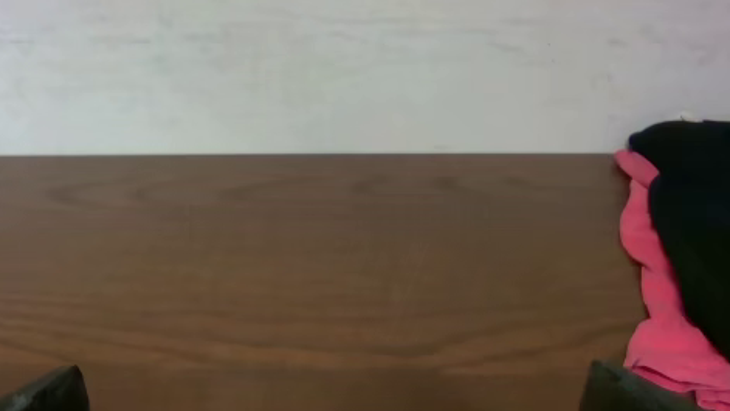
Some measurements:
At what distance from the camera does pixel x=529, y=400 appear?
It's roughly 12 in from the lens.
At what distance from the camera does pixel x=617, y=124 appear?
It's roughly 23 in from the lens.
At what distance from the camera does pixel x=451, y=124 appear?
It's roughly 23 in from the lens.
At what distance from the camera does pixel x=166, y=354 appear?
It's roughly 13 in from the lens.
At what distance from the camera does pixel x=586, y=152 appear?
It's roughly 24 in from the lens.
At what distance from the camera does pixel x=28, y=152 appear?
It's roughly 24 in from the lens.
